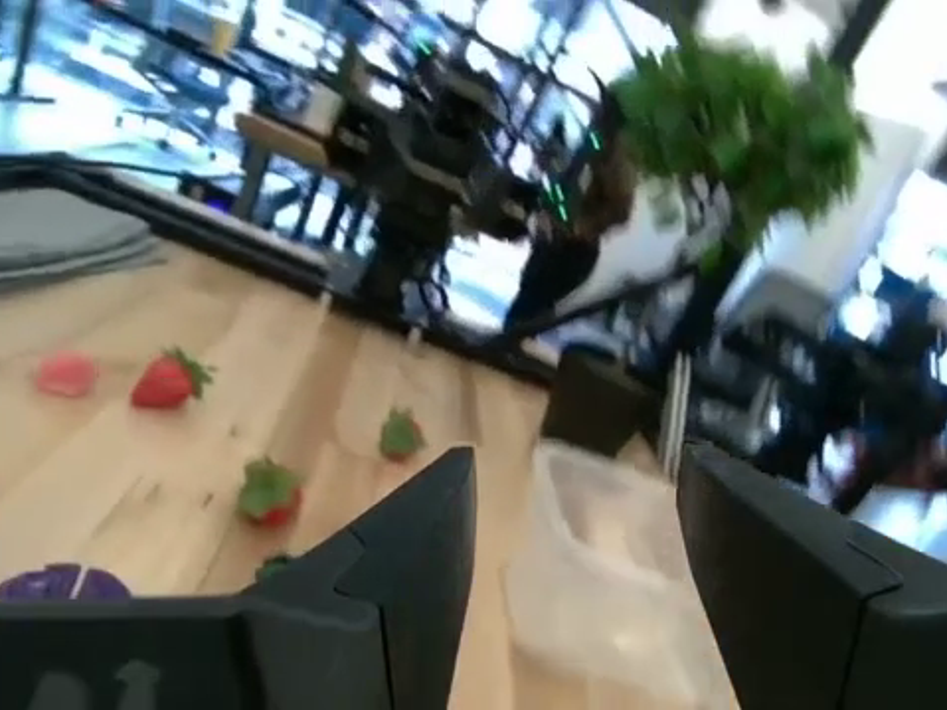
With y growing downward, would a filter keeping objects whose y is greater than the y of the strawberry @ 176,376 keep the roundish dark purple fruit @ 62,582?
yes
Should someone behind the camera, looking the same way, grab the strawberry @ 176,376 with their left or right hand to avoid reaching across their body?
left
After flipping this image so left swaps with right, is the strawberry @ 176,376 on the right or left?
right
